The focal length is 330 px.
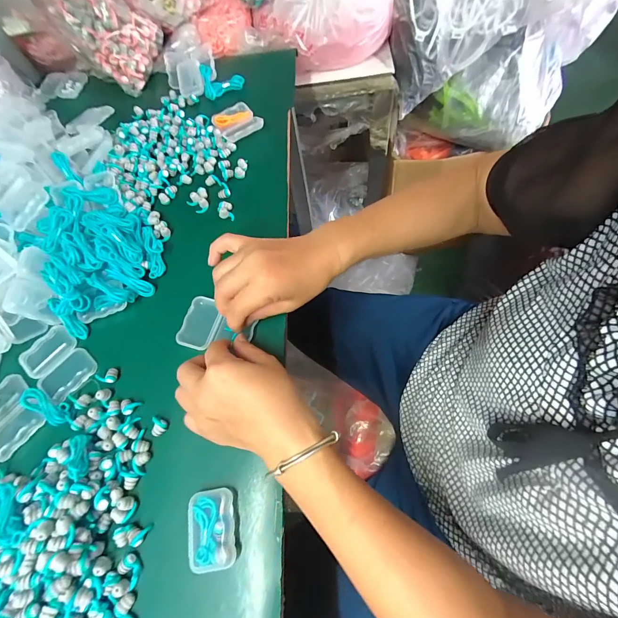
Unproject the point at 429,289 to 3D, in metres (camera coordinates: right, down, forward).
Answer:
(0.385, -0.062, 1.054)

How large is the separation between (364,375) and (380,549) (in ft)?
0.929

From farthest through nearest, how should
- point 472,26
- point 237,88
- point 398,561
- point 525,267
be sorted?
point 525,267
point 472,26
point 237,88
point 398,561

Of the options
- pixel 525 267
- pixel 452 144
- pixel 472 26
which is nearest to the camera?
pixel 472 26

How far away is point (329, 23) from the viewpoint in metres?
0.535

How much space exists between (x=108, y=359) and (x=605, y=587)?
1.430ft

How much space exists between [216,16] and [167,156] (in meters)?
0.292

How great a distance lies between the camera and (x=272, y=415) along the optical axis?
246 mm

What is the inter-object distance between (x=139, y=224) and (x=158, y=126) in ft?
0.528

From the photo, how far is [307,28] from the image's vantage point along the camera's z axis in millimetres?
553

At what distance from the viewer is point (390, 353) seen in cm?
47.0

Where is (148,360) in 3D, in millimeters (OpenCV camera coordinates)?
(-186, 60, 384)

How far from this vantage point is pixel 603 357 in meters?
0.192

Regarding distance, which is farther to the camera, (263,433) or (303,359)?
(303,359)

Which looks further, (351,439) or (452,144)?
(452,144)

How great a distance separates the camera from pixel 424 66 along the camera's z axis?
0.601m

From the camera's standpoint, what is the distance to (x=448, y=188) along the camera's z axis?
336 millimetres

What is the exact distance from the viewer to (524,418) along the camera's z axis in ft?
0.800

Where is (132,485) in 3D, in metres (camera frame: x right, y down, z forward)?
(-0.155, 0.155, 0.293)

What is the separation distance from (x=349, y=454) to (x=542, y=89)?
2.887 feet

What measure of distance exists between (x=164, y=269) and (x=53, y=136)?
12.52 inches

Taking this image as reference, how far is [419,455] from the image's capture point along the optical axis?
14.67 inches

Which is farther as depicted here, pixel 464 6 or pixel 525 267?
pixel 525 267
